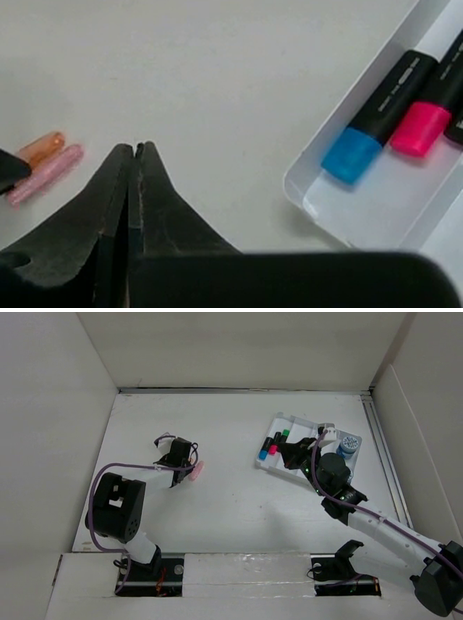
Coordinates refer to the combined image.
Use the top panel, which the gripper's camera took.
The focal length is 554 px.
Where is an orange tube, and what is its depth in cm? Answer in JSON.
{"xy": [42, 146], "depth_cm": 52.2}
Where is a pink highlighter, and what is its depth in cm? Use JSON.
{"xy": [439, 108], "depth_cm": 34.1}
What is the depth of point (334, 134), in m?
0.37
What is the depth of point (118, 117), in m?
0.51
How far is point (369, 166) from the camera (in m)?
0.36
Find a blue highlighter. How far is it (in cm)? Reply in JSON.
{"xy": [374, 128], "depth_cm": 35.8}
